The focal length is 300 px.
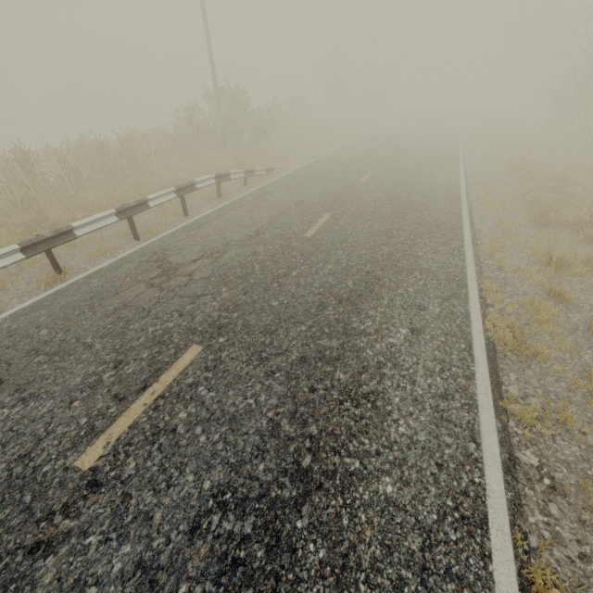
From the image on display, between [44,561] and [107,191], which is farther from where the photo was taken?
[107,191]

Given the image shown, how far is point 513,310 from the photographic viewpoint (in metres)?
5.17

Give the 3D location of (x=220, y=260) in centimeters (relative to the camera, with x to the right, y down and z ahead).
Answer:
(-161, -75, 625)

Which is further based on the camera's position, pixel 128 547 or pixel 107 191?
pixel 107 191

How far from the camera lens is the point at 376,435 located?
10.2ft

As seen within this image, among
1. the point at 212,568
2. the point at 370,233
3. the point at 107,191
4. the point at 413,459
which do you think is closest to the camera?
the point at 212,568

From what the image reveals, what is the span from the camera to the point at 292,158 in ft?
54.0

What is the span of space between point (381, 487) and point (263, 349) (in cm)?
210

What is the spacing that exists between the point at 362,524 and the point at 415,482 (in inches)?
25.4

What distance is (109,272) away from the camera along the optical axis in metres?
6.05

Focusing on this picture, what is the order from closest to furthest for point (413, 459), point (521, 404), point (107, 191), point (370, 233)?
1. point (413, 459)
2. point (521, 404)
3. point (370, 233)
4. point (107, 191)

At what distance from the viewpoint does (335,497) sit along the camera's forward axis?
262 cm

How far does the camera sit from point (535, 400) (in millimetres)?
3686

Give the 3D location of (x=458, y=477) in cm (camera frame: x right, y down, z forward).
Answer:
(153, 171, 280)

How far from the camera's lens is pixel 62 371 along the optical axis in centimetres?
381

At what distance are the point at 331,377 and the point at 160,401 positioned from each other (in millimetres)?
2019

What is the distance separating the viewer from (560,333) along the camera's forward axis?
15.4ft

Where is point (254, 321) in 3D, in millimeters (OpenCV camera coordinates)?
(-650, 379, 4574)

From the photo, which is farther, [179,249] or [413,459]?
[179,249]

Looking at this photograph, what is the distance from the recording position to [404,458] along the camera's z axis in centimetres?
292
